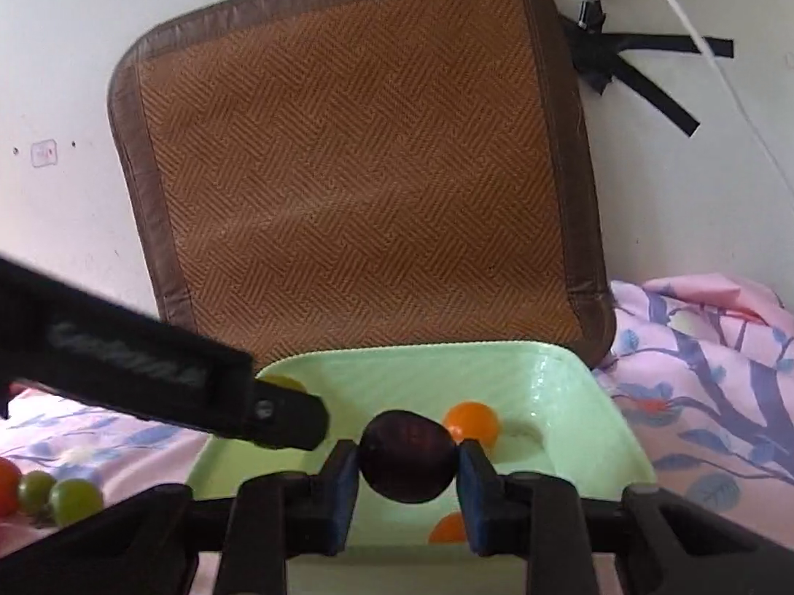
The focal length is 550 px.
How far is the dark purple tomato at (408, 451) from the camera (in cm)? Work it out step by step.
Actual size ≈ 2.3 cm
Opposite edges: (391, 500), (422, 416)
Apparent size = sqrt((422 - 391)^2 + (500 - 416)^2) = 90 px
Distance from the camera = focal length * actual size / apparent size = 550 * 2.3 / 90 = 14.1 cm
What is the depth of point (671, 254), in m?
0.45
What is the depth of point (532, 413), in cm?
29.3
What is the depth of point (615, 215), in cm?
43.7
